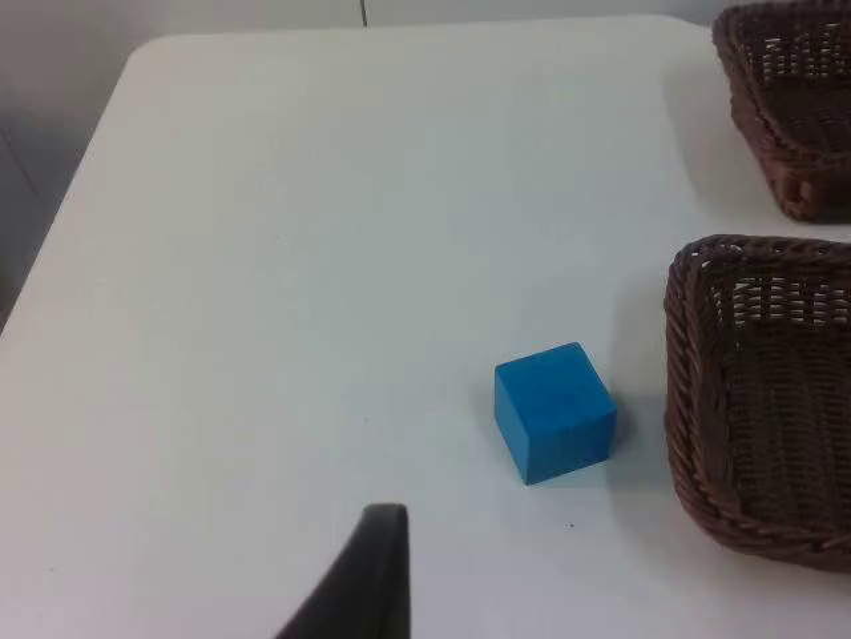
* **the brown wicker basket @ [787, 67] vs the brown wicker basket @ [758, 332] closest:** the brown wicker basket @ [758, 332]
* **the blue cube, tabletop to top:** 4.9 centimeters
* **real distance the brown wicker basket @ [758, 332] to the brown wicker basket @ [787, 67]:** 25.6 centimeters
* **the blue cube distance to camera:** 41.0 centimeters
